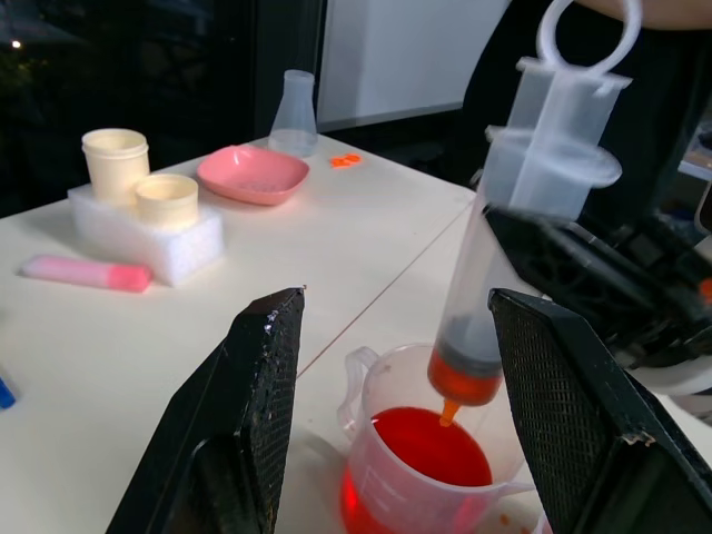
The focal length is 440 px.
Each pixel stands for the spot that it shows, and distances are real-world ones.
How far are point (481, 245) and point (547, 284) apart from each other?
1.09 inches

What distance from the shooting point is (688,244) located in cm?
15.6

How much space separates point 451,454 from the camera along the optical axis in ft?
0.874

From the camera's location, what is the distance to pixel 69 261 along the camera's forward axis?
42.6 centimetres

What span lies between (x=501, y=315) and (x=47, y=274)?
455 mm

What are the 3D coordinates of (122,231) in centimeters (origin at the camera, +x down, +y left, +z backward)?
(-3.9, 23.2, -43.3)

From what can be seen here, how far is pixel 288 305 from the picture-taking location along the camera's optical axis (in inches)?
3.49

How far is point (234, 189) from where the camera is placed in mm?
565

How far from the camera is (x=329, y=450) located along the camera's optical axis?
1.042 feet

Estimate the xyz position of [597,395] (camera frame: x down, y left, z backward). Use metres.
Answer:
(0.018, -0.035, -0.063)

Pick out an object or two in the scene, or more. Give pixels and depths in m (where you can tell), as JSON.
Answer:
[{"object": "red liquid", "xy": [428, 451]}, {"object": "pink tube", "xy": [82, 274], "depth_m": 0.417}]

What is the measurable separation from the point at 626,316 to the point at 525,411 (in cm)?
9.2

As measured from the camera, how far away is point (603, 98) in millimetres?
147

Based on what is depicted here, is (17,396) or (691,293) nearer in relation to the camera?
(691,293)

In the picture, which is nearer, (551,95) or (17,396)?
(551,95)

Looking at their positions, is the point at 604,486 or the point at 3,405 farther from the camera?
the point at 3,405

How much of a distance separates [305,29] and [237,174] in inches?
22.12

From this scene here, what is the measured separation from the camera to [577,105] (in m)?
0.145
